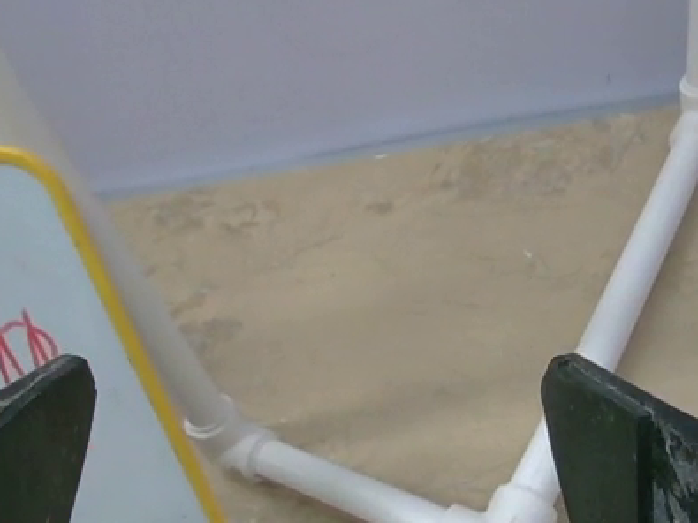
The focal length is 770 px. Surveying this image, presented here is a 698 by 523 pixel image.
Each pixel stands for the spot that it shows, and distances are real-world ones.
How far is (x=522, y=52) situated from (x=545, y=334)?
0.261 meters

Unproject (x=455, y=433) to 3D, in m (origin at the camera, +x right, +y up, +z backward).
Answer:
(0.063, -0.104, -0.462)

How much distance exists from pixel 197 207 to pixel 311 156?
4.72 inches

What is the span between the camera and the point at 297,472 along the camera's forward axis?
441 millimetres

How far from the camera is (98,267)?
0.305m

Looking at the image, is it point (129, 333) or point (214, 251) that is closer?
point (129, 333)

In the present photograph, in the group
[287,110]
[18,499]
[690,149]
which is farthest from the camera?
[287,110]

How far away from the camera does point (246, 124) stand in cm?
72.4

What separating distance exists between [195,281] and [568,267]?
0.968 feet

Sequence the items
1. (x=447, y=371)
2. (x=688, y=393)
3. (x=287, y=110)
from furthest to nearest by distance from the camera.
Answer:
(x=287, y=110) > (x=447, y=371) > (x=688, y=393)

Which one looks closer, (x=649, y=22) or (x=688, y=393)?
(x=688, y=393)

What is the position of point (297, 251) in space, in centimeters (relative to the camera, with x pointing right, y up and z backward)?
(-4.2, 0.7, -62.1)

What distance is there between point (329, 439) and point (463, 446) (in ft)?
0.282

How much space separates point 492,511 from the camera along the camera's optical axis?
39.0 cm

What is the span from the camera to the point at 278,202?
0.675m

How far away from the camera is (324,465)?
1.448 feet

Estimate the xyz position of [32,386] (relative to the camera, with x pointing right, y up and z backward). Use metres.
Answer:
(-0.053, -0.021, -0.127)

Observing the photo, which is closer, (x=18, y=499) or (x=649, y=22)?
(x=18, y=499)

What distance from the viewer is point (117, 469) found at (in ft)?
1.101

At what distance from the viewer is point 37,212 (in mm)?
296

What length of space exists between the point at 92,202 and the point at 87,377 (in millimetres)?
224

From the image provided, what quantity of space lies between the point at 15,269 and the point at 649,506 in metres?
0.265

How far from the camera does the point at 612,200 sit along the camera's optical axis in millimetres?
561
